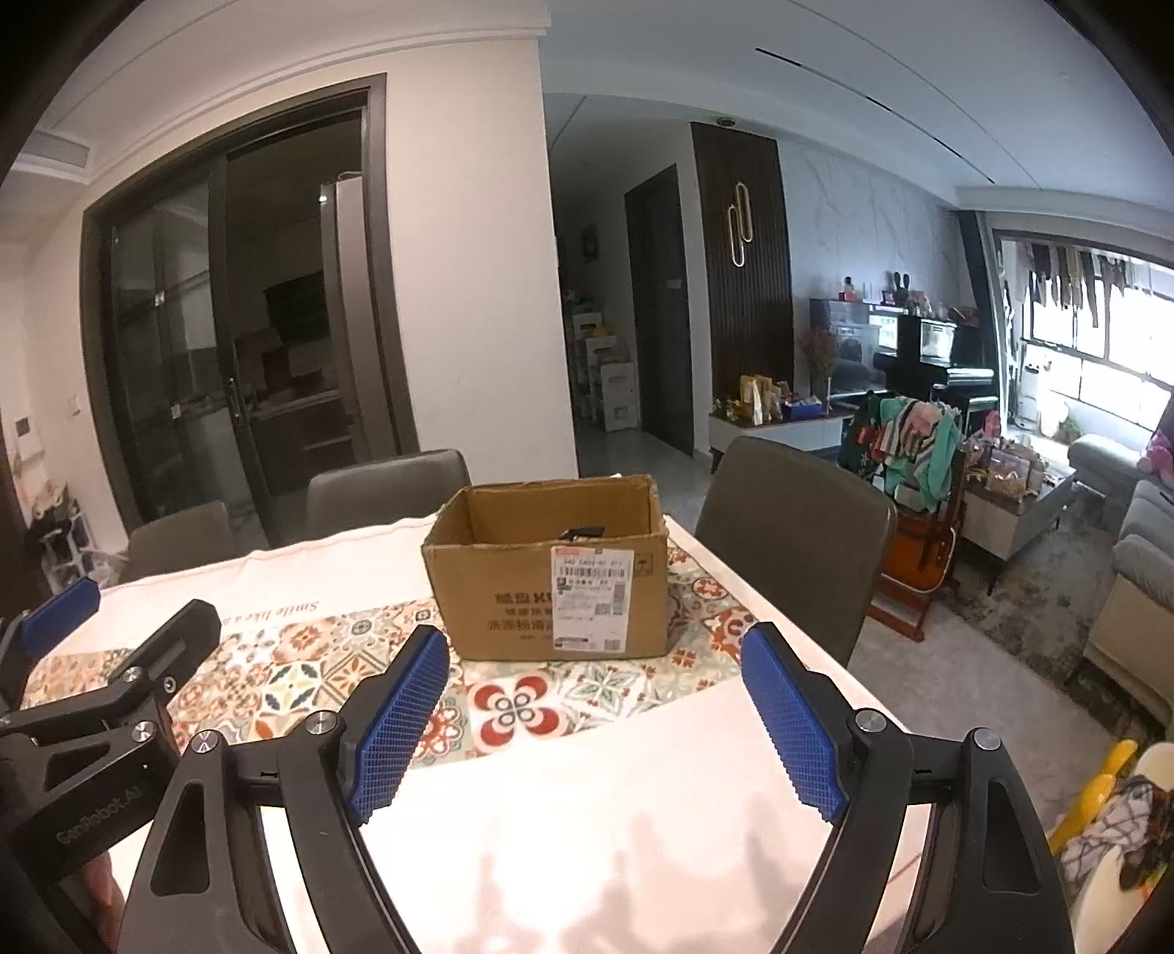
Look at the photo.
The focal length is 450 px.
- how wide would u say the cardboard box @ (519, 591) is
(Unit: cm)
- 22.4 cm
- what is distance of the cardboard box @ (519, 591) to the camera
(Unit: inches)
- 16.3 in
